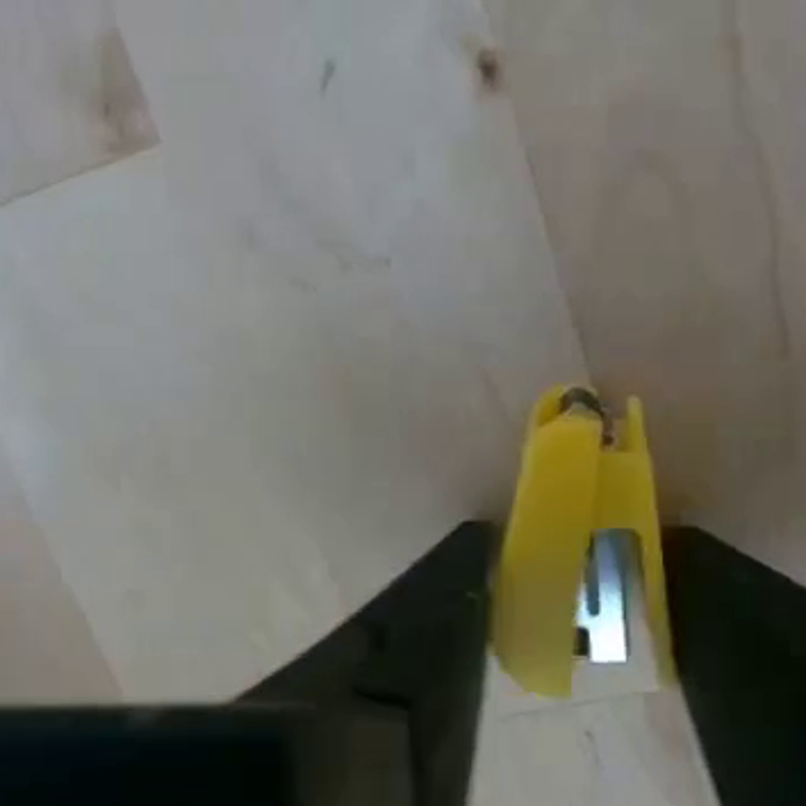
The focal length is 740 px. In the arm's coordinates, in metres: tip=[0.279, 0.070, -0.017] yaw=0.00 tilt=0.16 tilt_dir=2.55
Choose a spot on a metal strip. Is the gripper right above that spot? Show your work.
Metal strip: pixel (609, 602)
Going straight down, the gripper lands at: (572, 546)
Gap right in the picture ~ 0.006 m
Gap up in the picture ~ 0.001 m
Picture right, in the arm's axes = (cos(yaw), sin(yaw)) = (cos(0.00), sin(0.00)) = (1.000, 0.000)
Picture up, in the arm's axes = (-sin(yaw), cos(yaw)) = (0.000, 1.000)
Move = gap right * picture right + gap up * picture up = 0.006 * (1.000, 0.000) + 0.001 * (0.000, 1.000) = (0.006, 0.001) m
Goal = tip + move = (0.279, 0.070) + (0.006, 0.001) = (0.285, 0.071) m
Distance to move = sqrt(0.006**2 + 0.001**2) = 0.006 m
Lined up (within 0.02 m)? 0.006 < 0.02, so yes
